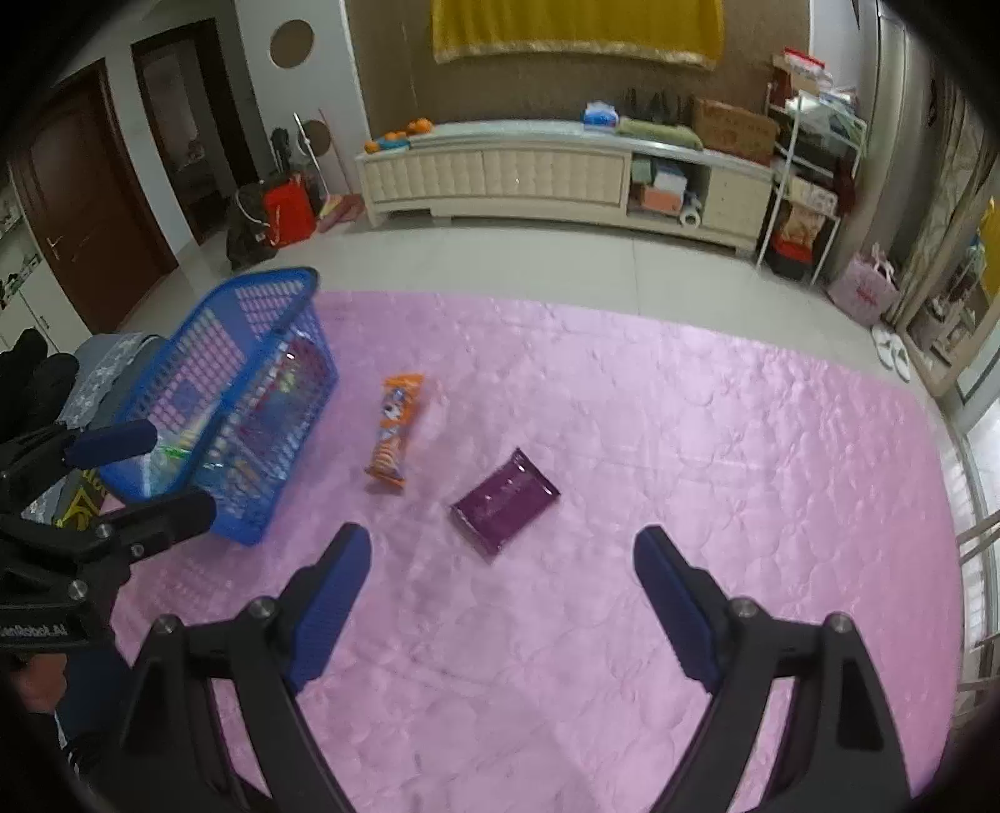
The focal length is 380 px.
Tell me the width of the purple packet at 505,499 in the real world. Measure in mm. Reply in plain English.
A grasp on the purple packet at 505,499 requires a jaw opening of about 49 millimeters.

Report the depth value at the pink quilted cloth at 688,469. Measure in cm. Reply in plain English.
The camera sees the pink quilted cloth at 688,469 at a depth of 30.3 centimeters.

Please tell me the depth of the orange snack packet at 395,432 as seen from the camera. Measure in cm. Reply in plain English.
The orange snack packet at 395,432 sits 31.7 centimeters from the camera.

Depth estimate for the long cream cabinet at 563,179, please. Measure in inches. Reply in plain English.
The z-distance from the camera to the long cream cabinet at 563,179 is 48.4 inches.

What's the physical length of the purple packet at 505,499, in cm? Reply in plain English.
A ruler laid along the purple packet at 505,499 would read about 7.9 centimeters.

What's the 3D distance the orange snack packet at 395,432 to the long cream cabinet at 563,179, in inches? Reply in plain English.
The distance of the orange snack packet at 395,432 from the long cream cabinet at 563,179 is about 53.5 inches.

